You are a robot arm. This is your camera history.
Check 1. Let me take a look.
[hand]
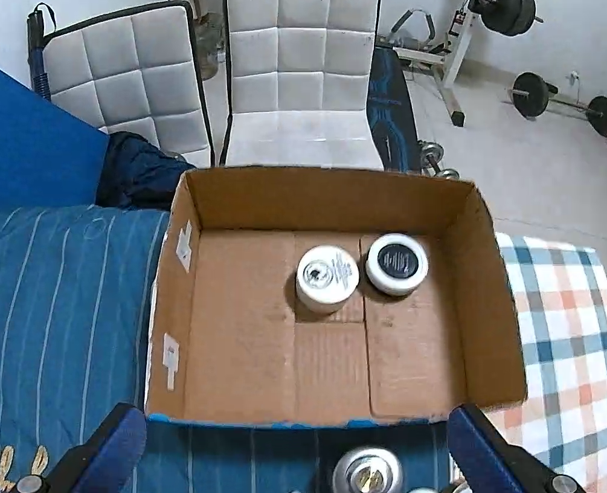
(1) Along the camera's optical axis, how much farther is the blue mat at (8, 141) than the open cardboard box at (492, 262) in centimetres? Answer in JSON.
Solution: {"estimate_cm": 16.2}
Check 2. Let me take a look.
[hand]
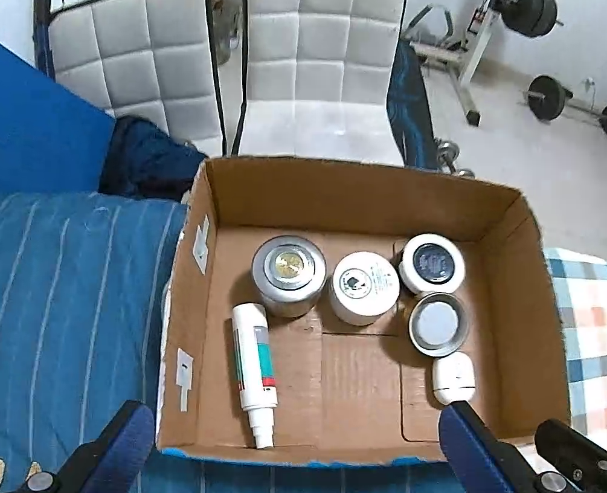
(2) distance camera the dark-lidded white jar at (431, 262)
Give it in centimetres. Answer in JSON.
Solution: {"estimate_cm": 37.9}
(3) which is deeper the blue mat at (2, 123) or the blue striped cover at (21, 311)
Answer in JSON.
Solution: {"estimate": "blue mat"}
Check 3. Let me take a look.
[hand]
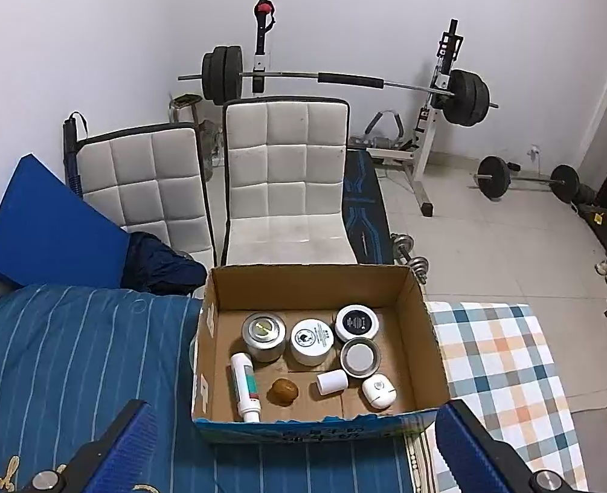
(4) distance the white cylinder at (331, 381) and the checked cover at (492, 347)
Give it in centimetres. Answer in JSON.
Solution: {"estimate_cm": 32.8}
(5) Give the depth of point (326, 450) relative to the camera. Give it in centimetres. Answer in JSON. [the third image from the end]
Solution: {"estimate_cm": 33.8}
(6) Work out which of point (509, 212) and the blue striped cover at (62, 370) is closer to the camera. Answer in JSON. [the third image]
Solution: {"estimate": "blue striped cover at (62, 370)"}
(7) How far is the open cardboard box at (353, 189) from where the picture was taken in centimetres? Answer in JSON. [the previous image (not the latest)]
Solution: {"estimate_cm": 36.4}
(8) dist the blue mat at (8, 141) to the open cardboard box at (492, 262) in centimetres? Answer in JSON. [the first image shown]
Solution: {"estimate_cm": 80.3}
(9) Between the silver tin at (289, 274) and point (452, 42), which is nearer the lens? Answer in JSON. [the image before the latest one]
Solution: {"estimate": "silver tin at (289, 274)"}
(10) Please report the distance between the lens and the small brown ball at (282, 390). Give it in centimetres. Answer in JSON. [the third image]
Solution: {"estimate_cm": 51.1}
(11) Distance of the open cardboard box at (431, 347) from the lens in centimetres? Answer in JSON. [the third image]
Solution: {"estimate_cm": 50.4}
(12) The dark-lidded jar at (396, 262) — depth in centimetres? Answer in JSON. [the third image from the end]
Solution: {"estimate_cm": 41.7}
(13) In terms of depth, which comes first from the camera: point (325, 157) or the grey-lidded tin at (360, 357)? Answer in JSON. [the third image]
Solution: {"estimate": "grey-lidded tin at (360, 357)"}
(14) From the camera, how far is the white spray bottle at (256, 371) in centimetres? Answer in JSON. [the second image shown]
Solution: {"estimate_cm": 30.7}
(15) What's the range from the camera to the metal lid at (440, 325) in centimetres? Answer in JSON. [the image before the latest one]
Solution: {"estimate_cm": 33.9}
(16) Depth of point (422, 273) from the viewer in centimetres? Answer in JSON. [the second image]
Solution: {"estimate_cm": 37.2}
